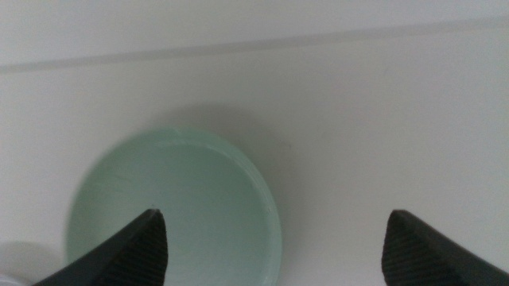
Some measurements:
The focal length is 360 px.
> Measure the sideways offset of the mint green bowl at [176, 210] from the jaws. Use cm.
Compared with the fingertips, the mint green bowl at [176, 210] sits off to the side by 7.6 centimetres to the left.
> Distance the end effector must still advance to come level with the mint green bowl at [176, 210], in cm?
Along where the gripper points, the separation between its tips and the mint green bowl at [176, 210] is 18.1 centimetres.
